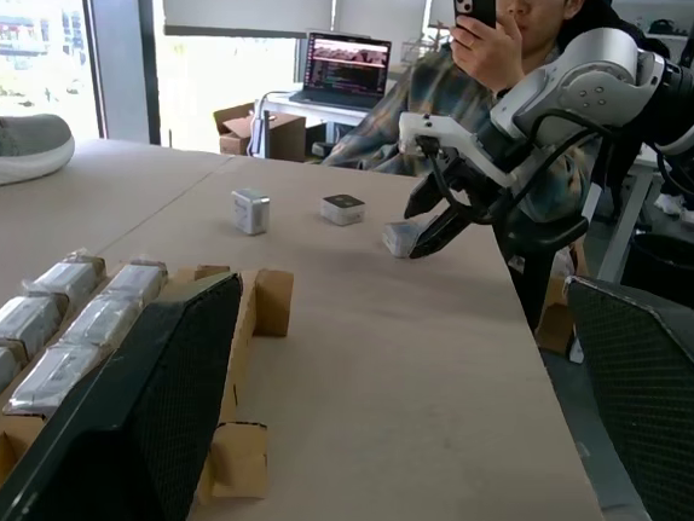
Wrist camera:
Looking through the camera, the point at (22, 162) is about 21 inches away.
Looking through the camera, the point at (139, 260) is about 13 inches away.
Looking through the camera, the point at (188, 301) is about 3 inches away.
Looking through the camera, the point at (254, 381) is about 12 inches away.
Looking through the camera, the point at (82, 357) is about 9 inches away.
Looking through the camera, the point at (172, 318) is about 3 inches away.
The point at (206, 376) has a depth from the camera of 3 inches.
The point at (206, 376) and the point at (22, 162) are 23 inches apart.
